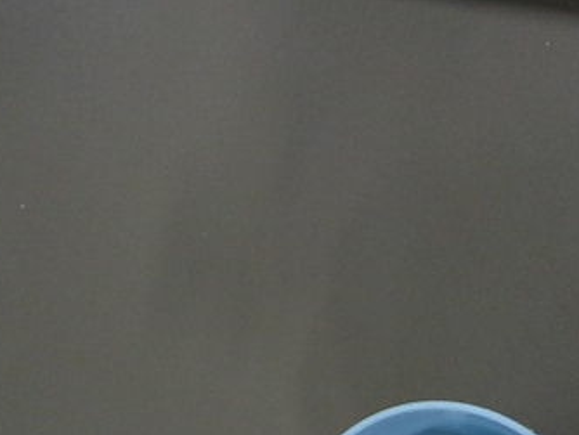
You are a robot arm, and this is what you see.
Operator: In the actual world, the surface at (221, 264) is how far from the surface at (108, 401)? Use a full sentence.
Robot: In the real scene, the surface at (221, 264) and the surface at (108, 401) are separated by 6.5 cm, point to point.
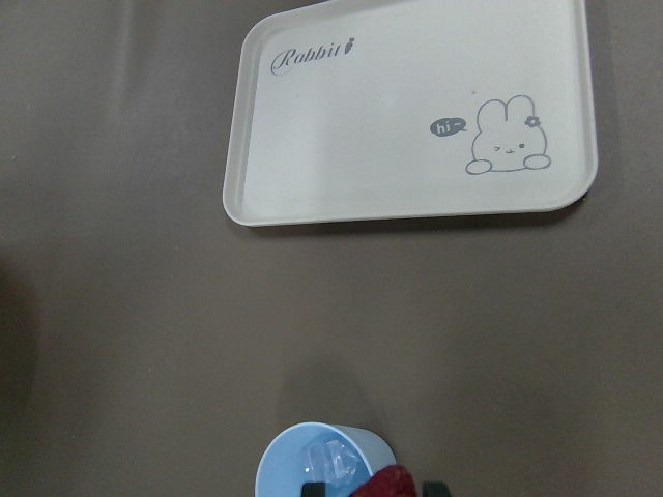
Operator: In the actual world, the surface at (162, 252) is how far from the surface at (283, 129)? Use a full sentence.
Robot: In the real scene, the surface at (162, 252) and the surface at (283, 129) are separated by 16.8 cm, point to point.
